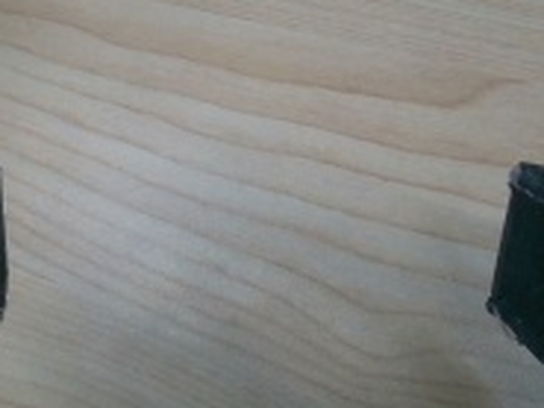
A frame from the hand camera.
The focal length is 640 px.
Q: I'm wondering how far the spot at pixel (x=460, y=180) is from the spot at pixel (x=166, y=230). Answer in m. Leave out the unit.
A: 0.062
Q: Compute the depth of the spot at pixel (x=166, y=230) in camera coordinates. Answer in m. Leave out the unit.
A: 0.134
Q: Find the distance between the spot at pixel (x=204, y=201) and the camera. Answer in m. Leave out the unit.
A: 0.138
Q: Next, the distance between the spot at pixel (x=204, y=133) and the spot at pixel (x=316, y=77). Answer in m. Leave out the unit.
A: 0.031
Q: Depth reading at the spot at pixel (x=486, y=300), in m? Leave out the unit.
A: 0.124
Q: How distant is the spot at pixel (x=307, y=189) from the spot at pixel (x=204, y=201), in m? Leave out the unit.
A: 0.022
